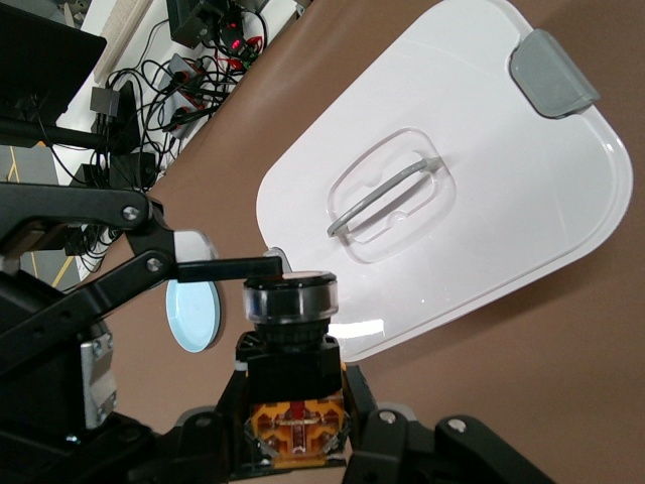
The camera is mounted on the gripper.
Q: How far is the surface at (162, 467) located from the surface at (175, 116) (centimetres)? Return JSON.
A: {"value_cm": 78.7}
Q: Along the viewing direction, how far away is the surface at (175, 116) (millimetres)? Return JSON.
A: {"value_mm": 775}
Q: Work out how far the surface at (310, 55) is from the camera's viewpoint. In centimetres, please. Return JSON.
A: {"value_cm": 60.2}
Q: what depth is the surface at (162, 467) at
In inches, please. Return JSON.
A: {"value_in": 3.9}
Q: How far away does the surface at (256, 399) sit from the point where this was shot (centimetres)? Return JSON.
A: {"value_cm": 13.4}
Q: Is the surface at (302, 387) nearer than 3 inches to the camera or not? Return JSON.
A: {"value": false}
